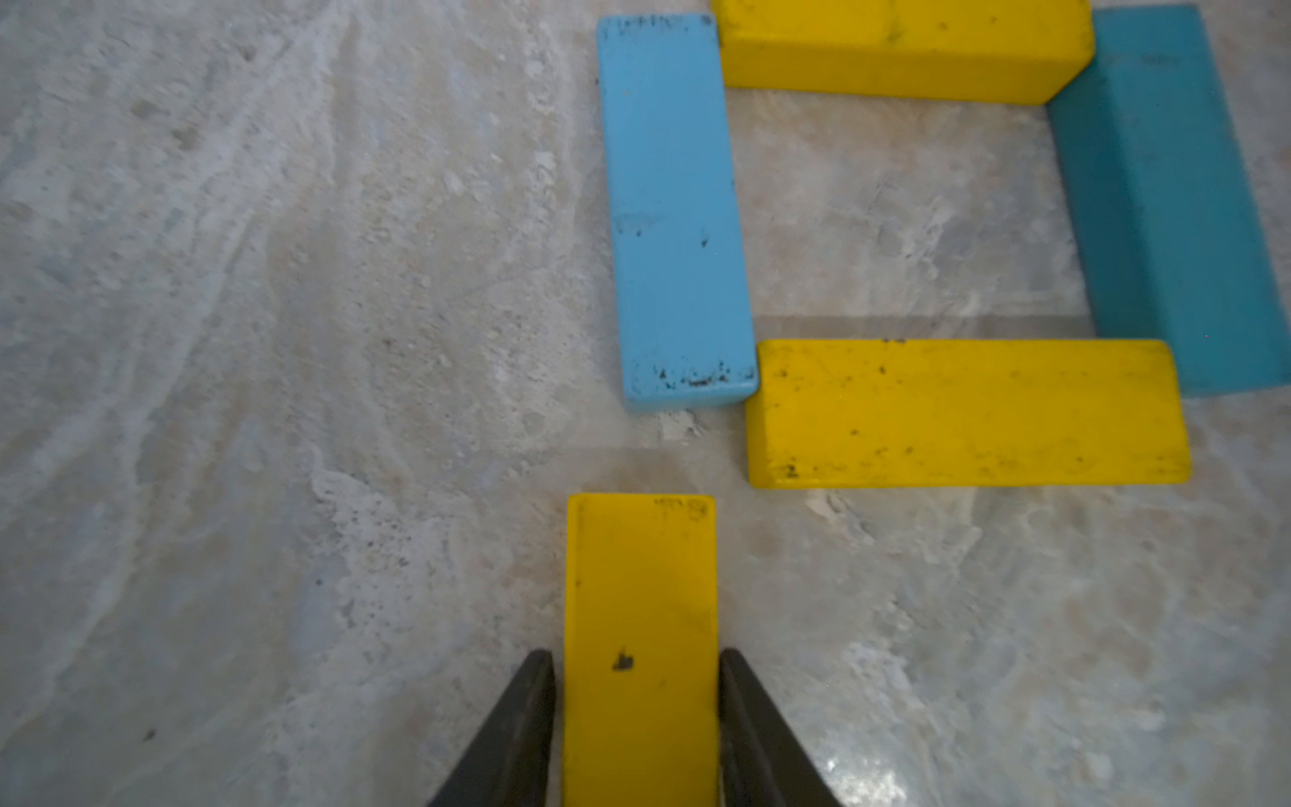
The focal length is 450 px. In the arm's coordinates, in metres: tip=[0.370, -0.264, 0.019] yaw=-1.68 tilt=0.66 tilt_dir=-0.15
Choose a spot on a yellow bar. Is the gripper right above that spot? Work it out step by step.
Yellow bar: pixel (964, 412)
Going straight down, the gripper lands at: (637, 666)
Offset right in the picture ≈ 0.069 m
Offset up in the picture ≈ 0.049 m
Picture right, in the arm's axes = (cos(yaw), sin(yaw)) = (cos(-1.68), sin(-1.68)) = (-0.109, -0.994)
Picture up, in the arm's axes = (-sin(yaw), cos(yaw)) = (0.994, -0.109)
Move = offset right × picture right + offset up × picture up = 0.069 × (-0.109, -0.994) + 0.049 × (0.994, -0.109) = (0.041, -0.074) m
New position = tip + move = (0.370, -0.264) + (0.041, -0.074) = (0.411, -0.338) m
Length of the move = √(0.041² + (-0.074)²) = 0.085 m
Lined up (within 0.02 m)? 0.085 ≥ 0.02, so no
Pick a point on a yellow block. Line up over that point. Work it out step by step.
Yellow block: pixel (640, 571)
Going straight down, the gripper lands at: (637, 666)
Offset right in the picture ≈ 0.000 m
Offset up in the picture ≈ 0.020 m
Picture right, in the arm's axes = (cos(yaw), sin(yaw)) = (cos(-1.68), sin(-1.68)) = (-0.109, -0.994)
Picture up, in the arm's axes = (-sin(yaw), cos(yaw)) = (0.994, -0.109)
Move = offset right × picture right + offset up × picture up = 0.000 × (-0.109, -0.994) + 0.020 × (0.994, -0.109) = (0.020, -0.002) m
New position = tip + move = (0.370, -0.264) + (0.020, -0.002) = (0.390, -0.266) m
Length of the move = √(0.020² + (-0.002)²) = 0.02010 m
Lined up before the move (within 0.02 m)? 0.02010 ≥ 0.02, so no
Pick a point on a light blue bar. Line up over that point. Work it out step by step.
Light blue bar: pixel (674, 210)
Going straight down, the gripper lands at: (637, 666)
Offset right in the picture ≈ 0.008 m
Offset up in the picture ≈ 0.090 m
Picture right, in the arm's axes = (cos(yaw), sin(yaw)) = (cos(-1.68), sin(-1.68)) = (-0.109, -0.994)
Picture up, in the arm's axes = (-sin(yaw), cos(yaw)) = (0.994, -0.109)
Move = offset right × picture right + offset up × picture up = 0.008 × (-0.109, -0.994) + 0.090 × (0.994, -0.109) = (0.089, -0.018) m
New position = tip + move = (0.370, -0.264) + (0.089, -0.018) = (0.459, -0.282) m
Length of the move = √(0.089² + (-0.018)²) = 0.091 m
Lined up before the move (within 0.02 m)? 0.091 ≥ 0.02, so no
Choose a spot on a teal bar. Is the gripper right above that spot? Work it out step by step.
Teal bar: pixel (1174, 210)
Going straight down, the gripper lands at: (637, 666)
Offset right in the picture ≈ 0.124 m
Offset up in the picture ≈ 0.092 m
Picture right, in the arm's axes = (cos(yaw), sin(yaw)) = (cos(-1.68), sin(-1.68)) = (-0.109, -0.994)
Picture up, in the arm's axes = (-sin(yaw), cos(yaw)) = (0.994, -0.109)
Move = offset right × picture right + offset up × picture up = 0.124 × (-0.109, -0.994) + 0.092 × (0.994, -0.109) = (0.078, -0.133) m
New position = tip + move = (0.370, -0.264) + (0.078, -0.133) = (0.448, -0.397) m
Length of the move = √(0.078² + (-0.133)²) = 0.154 m
Lined up (within 0.02 m)? 0.154 ≥ 0.02, so no
